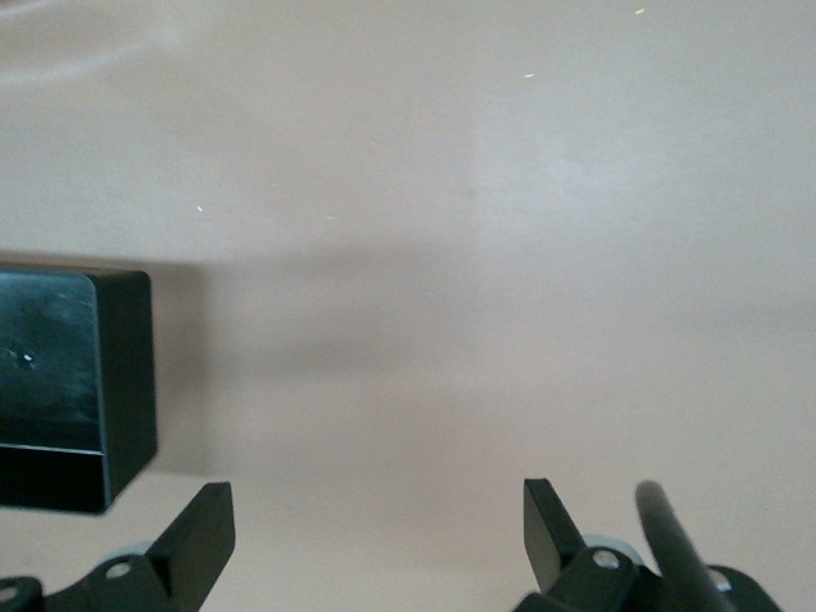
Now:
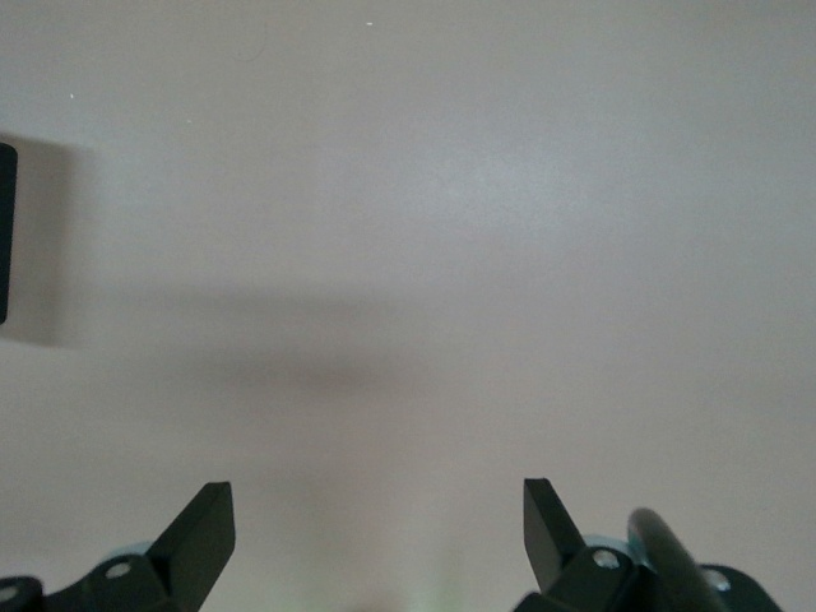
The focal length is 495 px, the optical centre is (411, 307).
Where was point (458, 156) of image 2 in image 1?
[651, 217]
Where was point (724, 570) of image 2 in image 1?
on the gripper
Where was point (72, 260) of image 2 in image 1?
[218, 384]
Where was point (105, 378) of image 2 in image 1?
[266, 503]
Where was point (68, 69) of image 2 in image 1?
[193, 180]
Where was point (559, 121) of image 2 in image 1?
[776, 159]
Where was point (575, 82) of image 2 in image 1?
[796, 107]
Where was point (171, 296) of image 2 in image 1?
[329, 411]
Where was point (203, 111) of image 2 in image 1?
[345, 205]
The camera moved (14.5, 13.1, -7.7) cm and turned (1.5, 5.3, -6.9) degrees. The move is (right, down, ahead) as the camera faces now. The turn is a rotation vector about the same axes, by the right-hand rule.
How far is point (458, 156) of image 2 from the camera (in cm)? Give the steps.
Match in image 1: (651, 217)
Lens distortion: small
Without the rotation = (651, 217) rotated by (-1.5, -5.3, 6.9) degrees = (604, 259)
Parallax in x = 604 − 458 = 146 px
Pixels from centre = 604 − 411 = 193 px
Depth = (focal length × move right − pixels from centre × move ahead) ÷ parallax = (495 × 14.5 − 193 × (-7.7)) ÷ 146 = (7177.5 − (-1486.1)) ÷ 146 = 8663.6 ÷ 146 = 59.3 cm
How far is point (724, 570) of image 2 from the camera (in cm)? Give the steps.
Match in image 1: it moves with the camera, so can't triangulate
Depth ≈ 9.6 cm
